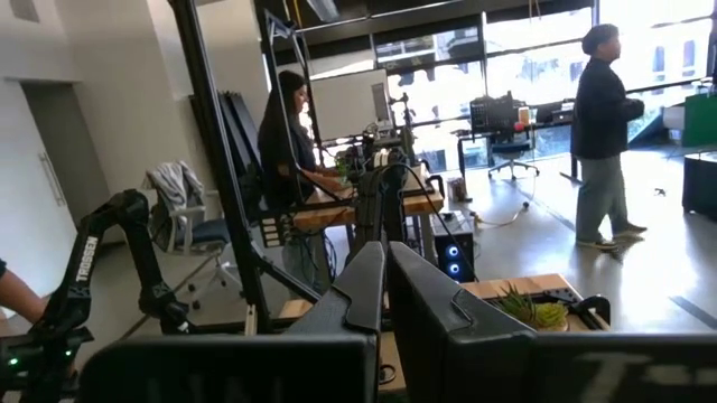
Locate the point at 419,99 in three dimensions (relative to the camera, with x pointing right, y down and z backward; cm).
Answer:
(85.9, -140.0, -505.3)

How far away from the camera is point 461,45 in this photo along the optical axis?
4955 millimetres

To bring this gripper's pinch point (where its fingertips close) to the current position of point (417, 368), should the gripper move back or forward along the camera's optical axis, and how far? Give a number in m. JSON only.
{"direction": "back", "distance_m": 0.034}

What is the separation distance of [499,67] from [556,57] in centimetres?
74.2

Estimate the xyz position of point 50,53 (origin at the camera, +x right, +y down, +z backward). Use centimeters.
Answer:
(-315.7, -151.7, -373.4)

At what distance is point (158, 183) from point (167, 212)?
9.73 inches

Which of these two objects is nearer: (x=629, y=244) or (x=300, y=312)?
(x=300, y=312)

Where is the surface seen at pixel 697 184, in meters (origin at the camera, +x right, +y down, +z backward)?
(2.999, -0.142, -3.194)

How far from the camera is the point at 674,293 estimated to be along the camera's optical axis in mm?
2306

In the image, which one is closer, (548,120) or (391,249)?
(391,249)

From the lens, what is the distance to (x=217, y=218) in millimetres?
3486

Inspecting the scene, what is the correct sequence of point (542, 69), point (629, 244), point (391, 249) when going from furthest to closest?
point (542, 69) > point (629, 244) > point (391, 249)

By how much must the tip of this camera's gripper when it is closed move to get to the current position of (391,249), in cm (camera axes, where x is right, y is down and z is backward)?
(-0.1, -0.5, 0.9)

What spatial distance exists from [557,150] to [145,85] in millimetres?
5282

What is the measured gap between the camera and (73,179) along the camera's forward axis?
13.081ft

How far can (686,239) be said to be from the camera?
9.525ft

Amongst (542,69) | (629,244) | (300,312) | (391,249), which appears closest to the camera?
(391,249)

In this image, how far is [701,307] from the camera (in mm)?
2159

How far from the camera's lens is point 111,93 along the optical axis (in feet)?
13.164

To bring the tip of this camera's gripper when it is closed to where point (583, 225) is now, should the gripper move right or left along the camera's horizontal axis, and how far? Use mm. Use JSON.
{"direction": "right", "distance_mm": 1882}

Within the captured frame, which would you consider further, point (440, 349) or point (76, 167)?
point (76, 167)

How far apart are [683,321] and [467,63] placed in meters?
3.854

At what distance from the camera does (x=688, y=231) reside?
3.032m

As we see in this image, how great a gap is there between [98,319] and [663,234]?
489.5 cm

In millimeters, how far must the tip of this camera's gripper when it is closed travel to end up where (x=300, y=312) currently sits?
936

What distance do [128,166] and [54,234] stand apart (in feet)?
3.318

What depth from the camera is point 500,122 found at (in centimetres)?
458.2
